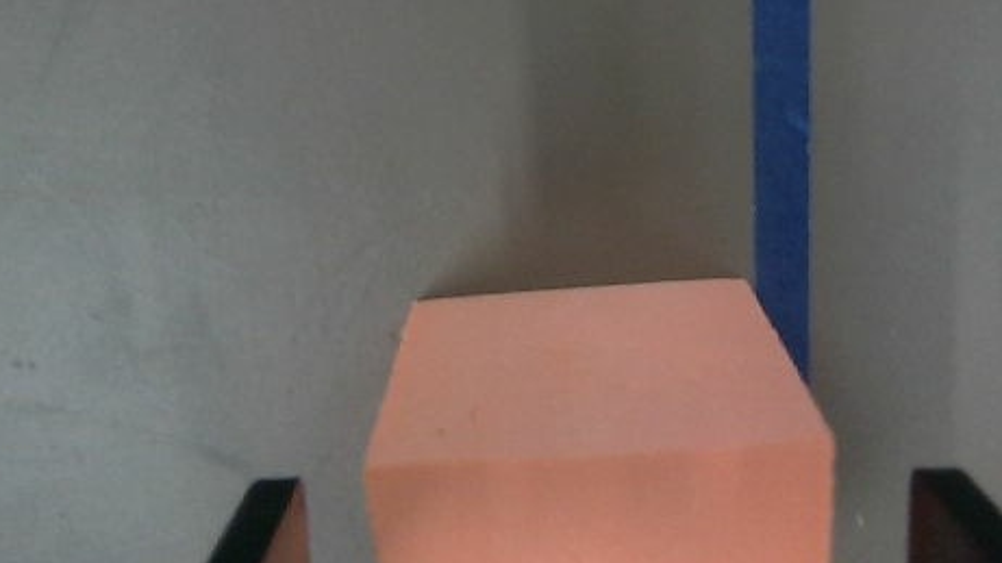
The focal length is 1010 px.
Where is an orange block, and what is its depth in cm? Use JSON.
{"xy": [600, 459], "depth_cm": 13.1}
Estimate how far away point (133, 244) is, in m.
0.188
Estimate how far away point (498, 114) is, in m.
0.181
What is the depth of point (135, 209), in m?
0.187
